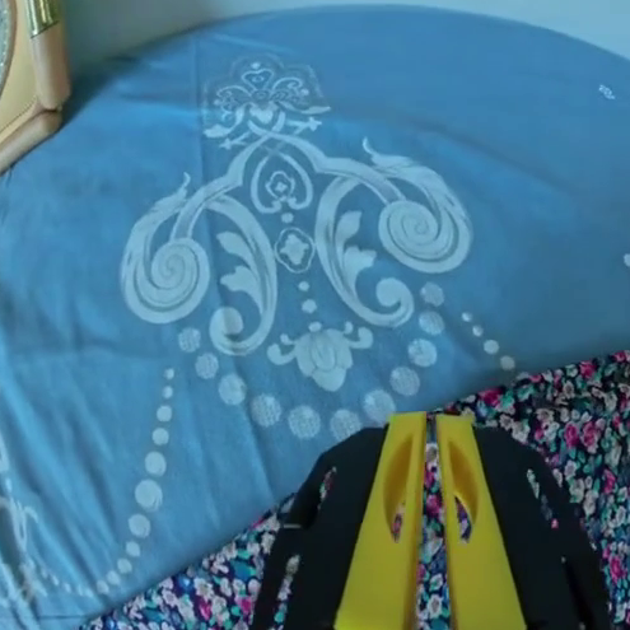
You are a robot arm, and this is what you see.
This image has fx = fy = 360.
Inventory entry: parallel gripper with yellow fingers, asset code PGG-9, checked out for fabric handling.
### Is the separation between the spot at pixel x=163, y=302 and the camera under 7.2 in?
no

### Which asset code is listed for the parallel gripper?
The asset code listed for the parallel gripper is PGG-9.

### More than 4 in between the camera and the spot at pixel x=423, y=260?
yes

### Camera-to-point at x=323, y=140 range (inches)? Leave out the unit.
11.4

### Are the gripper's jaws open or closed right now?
The gripper is closed, or very nearly so, with only a thin gap between its jaws.

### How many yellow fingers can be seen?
Two yellow fingers

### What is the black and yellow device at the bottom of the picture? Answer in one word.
Gripper

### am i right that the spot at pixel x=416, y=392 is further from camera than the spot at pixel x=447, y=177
no

